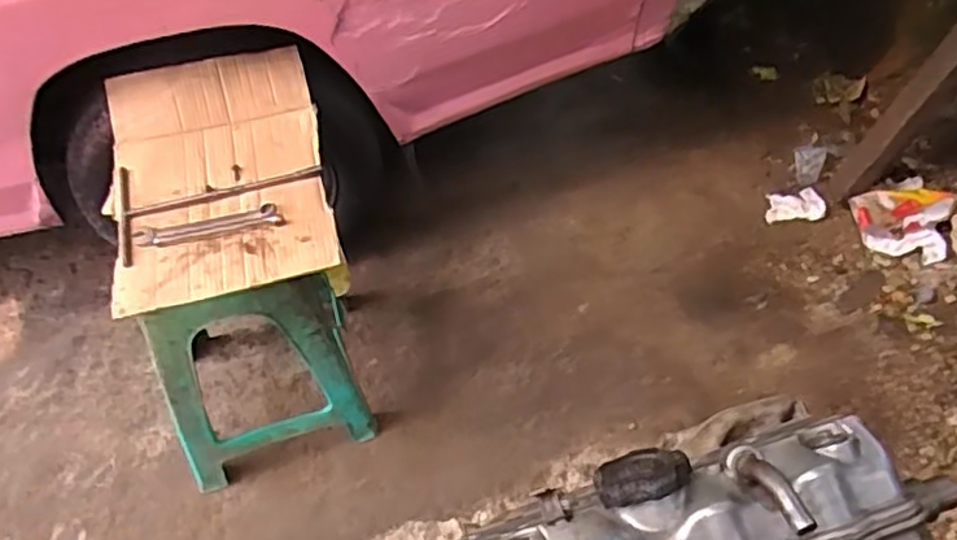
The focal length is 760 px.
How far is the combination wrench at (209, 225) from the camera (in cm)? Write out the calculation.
Edges: (134, 239), (279, 212)
True size parallel to the image plane: about 21.5 cm
Size in pixels = sqrt((279 - 134)^2 + (239 - 212)^2) = 147 px
Depth = focal length * true size / size in pixels = 760 * 21.5 / 147 = 111.2 cm
